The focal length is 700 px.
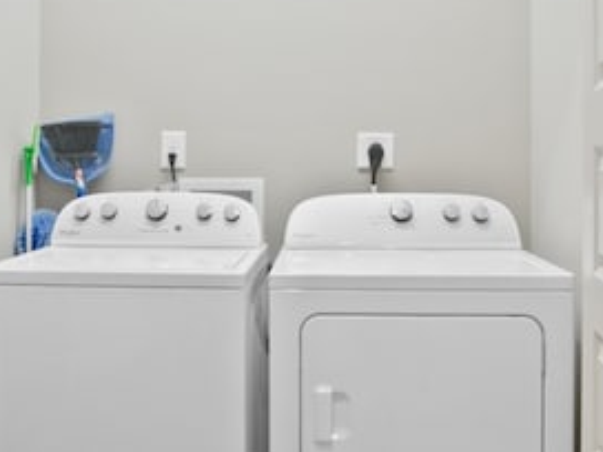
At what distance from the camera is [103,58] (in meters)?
2.50

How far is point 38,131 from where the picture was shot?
8.01 ft

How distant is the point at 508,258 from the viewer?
6.75 feet

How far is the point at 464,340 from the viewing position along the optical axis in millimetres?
1716

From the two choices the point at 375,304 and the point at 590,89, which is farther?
the point at 375,304

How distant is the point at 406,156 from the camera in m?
2.48

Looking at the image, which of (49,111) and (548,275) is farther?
(49,111)

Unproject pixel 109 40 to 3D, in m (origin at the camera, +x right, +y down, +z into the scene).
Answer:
(-0.71, -0.68, 2.49)

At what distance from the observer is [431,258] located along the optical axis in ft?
6.87

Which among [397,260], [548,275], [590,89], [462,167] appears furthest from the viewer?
[462,167]

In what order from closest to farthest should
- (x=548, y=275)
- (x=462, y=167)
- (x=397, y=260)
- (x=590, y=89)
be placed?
(x=590, y=89), (x=548, y=275), (x=397, y=260), (x=462, y=167)

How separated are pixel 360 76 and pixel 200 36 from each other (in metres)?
0.60

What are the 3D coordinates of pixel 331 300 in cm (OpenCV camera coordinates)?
(7, 17, 173)

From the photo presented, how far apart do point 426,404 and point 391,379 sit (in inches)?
3.9

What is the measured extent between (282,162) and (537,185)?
0.88m

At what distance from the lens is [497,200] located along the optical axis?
2463 millimetres

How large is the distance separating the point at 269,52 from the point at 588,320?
150 cm

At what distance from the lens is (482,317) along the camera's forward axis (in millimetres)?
1716

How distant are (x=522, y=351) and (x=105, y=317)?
1.01m

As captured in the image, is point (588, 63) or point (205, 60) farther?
point (205, 60)

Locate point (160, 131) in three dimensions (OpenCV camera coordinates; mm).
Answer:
(-516, -349, 2516)

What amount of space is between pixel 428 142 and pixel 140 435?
1368 millimetres

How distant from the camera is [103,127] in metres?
2.46
